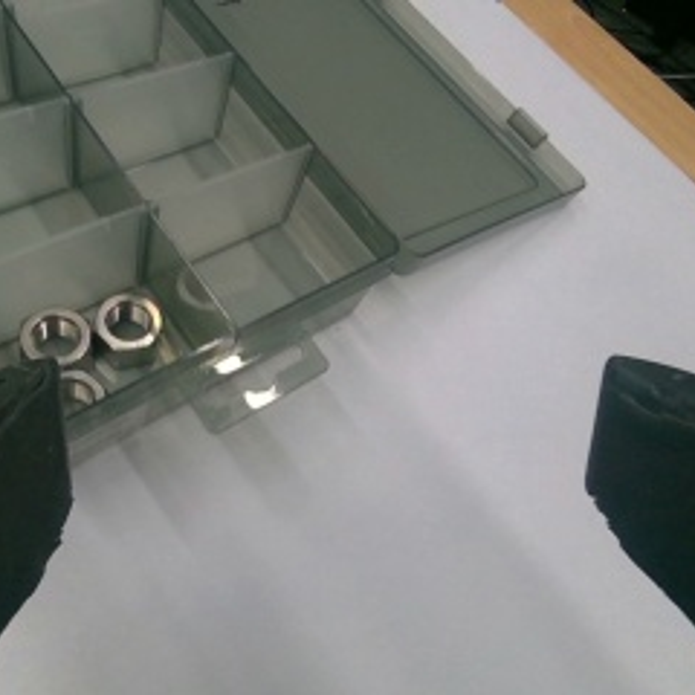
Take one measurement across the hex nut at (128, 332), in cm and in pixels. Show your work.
Physical size ≈ 2.4 cm
Edges: (128, 293), (128, 366)
Size in the image = 366 - 293 = 73 px
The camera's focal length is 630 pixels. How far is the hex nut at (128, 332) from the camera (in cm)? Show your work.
Distance from the camera = focal length · physical size / size in the image = 630 · 2.4 / 73 = 20.7 cm
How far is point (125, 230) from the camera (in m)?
0.187
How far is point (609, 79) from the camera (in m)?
0.354
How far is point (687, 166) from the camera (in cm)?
33.5
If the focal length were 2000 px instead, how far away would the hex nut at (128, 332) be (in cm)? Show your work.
Distance from the camera = focal length · physical size / size in the image = 2000 · 2.4 / 73 = 65.8 cm
